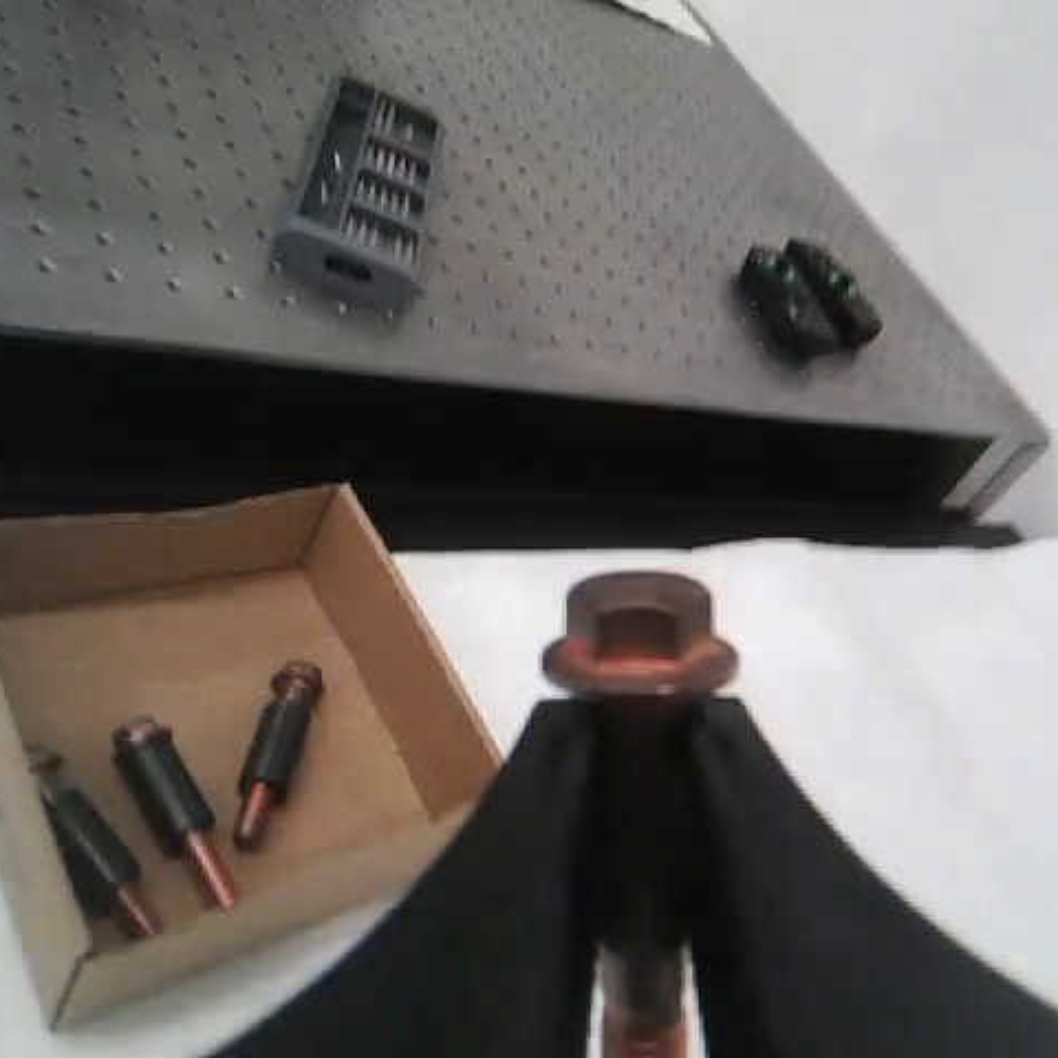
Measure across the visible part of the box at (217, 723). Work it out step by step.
True size ≈ 18.2 cm
Edge pixels: (149, 515), (286, 932)
Size in the image = √((286 − 149)² + (932 − 515)²) = 439 px
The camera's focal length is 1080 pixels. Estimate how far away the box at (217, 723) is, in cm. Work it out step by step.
Depth = focal length × true size ÷ size in the image = 1080 × 18.2 ÷ 439 = 44.8 cm
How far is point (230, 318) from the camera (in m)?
0.553
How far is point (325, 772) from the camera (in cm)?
45.7
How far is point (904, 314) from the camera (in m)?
0.965
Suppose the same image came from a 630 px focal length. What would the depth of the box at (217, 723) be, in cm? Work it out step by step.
Depth = focal length × true size ÷ size in the image = 630 × 18.2 ÷ 439 = 26.1 cm
